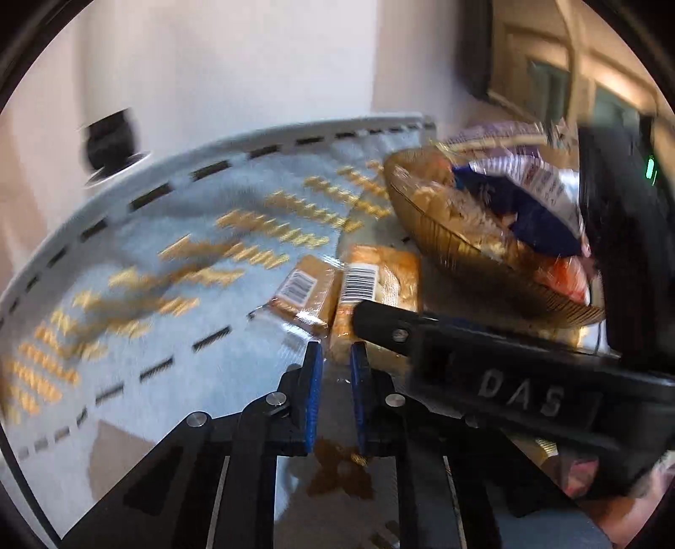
| amber bowl pixel | x=439, y=241 |
| point x=209, y=322 depth estimate | 13.9 cm |
| smaller snack pack in view | Yes |
| pale blue patterned cloth pixel | x=177, y=296 |
| point x=272, y=321 camera depth | 14.6 cm |
